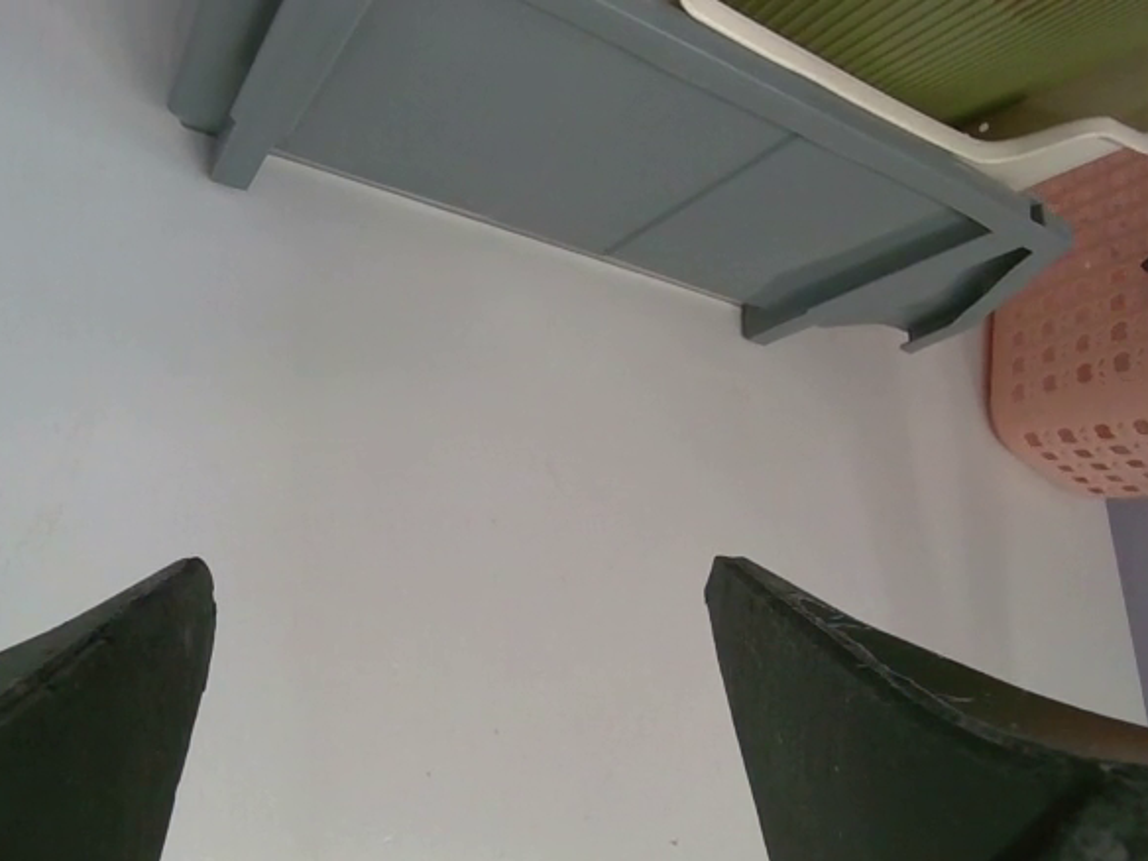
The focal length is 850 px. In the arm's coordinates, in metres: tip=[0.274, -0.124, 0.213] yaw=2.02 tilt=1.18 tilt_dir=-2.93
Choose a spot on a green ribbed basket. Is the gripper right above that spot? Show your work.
Green ribbed basket: pixel (954, 54)
Where the gripper would land: (195, 632)
Gap right in the picture ≈ 0.225 m
Gap up in the picture ≈ 0.215 m
Picture right, in the arm's axes = (cos(yaw), sin(yaw)) = (cos(2.02), sin(2.02)) = (-0.434, 0.901)
Picture up, in the arm's axes = (-sin(yaw), cos(yaw)) = (-0.901, -0.434)
Move = gap right × picture right + gap up × picture up = 0.225 × (-0.434, 0.901) + 0.215 × (-0.901, -0.434) = (-0.291, 0.109) m
Goal = tip + move = (0.274, -0.124) + (-0.291, 0.109) = (-0.017, -0.015) m
Distance to move = √((-0.291)² + 0.109²) = 0.311 m
Lined up (within 0.02 m)? 0.311 ≥ 0.02, so no
